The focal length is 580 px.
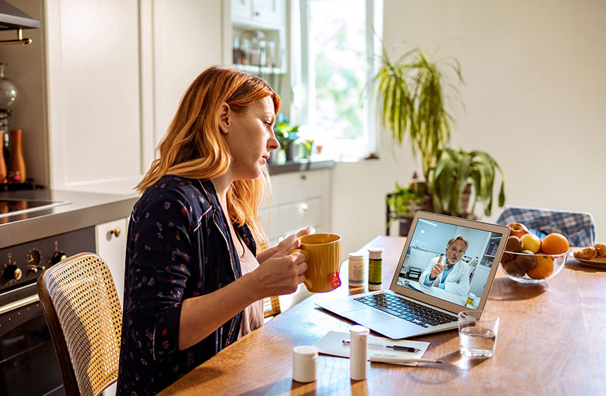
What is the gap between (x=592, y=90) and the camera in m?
3.88

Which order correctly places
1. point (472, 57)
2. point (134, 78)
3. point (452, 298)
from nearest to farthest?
point (452, 298) < point (134, 78) < point (472, 57)

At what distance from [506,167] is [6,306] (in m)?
3.41

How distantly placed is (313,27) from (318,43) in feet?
0.42

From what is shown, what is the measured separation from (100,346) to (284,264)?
1.81 ft

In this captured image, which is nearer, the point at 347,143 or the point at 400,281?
the point at 400,281

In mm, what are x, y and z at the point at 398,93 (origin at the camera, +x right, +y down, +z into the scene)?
(705, -774, 4293)

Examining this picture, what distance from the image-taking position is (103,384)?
131 cm

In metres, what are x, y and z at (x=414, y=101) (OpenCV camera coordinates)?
(0.75, -0.65, 3.88)

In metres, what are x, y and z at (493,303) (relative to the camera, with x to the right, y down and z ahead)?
(0.47, 0.26, 1.44)

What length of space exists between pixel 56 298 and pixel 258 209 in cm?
63

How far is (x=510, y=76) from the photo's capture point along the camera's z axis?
404 cm

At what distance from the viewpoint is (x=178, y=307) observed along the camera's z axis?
40.6 inches

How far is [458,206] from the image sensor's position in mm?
3404

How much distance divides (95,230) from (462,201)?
7.52 feet

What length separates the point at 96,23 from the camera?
8.55ft

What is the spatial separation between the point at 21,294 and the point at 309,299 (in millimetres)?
914

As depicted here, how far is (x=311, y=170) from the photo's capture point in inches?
166

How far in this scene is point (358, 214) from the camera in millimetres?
4551

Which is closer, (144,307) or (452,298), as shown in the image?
(144,307)

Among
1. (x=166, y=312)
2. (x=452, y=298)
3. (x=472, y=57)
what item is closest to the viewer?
(x=166, y=312)

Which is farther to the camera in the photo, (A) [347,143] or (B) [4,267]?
(A) [347,143]

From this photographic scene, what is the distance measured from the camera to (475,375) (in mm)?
1000
